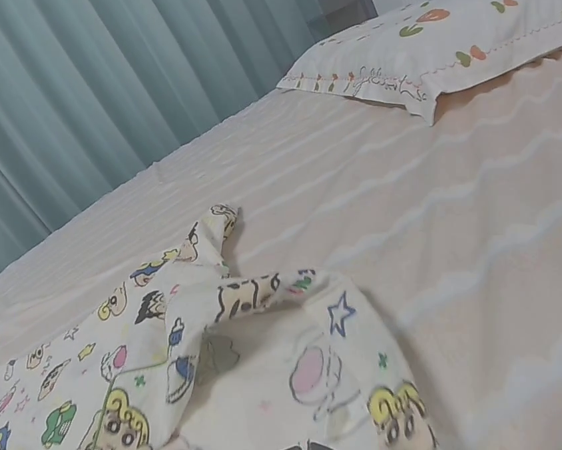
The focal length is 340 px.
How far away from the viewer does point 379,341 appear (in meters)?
0.151

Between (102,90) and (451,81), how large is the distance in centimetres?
139.4

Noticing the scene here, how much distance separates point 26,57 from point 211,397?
5.360 ft

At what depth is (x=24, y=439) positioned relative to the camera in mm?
242

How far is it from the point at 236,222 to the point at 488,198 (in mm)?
258

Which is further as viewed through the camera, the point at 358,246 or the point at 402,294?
the point at 358,246

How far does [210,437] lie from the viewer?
16.9 centimetres

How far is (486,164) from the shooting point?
0.255m

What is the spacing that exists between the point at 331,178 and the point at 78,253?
2.001 feet

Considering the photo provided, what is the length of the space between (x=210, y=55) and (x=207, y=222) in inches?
50.02

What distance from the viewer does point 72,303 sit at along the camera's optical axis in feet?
1.508

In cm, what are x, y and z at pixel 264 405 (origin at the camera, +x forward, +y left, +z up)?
(17.4, 1.0, -9.9)

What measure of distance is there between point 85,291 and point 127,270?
9.5 cm

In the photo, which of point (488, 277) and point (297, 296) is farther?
point (297, 296)

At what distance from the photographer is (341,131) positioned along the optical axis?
1.573 ft

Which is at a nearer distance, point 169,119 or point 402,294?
point 402,294

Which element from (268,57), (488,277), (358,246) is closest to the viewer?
(488,277)

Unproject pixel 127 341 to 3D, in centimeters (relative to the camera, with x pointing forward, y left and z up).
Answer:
(27.8, 13.6, -9.9)

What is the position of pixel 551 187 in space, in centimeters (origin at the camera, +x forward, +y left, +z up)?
(19.9, -18.5, 3.1)

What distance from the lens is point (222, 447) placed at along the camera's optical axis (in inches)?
6.36

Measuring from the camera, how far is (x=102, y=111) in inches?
53.11

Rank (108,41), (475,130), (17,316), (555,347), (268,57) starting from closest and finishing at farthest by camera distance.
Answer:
(555,347)
(475,130)
(17,316)
(108,41)
(268,57)

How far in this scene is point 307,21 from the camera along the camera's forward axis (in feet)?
4.766
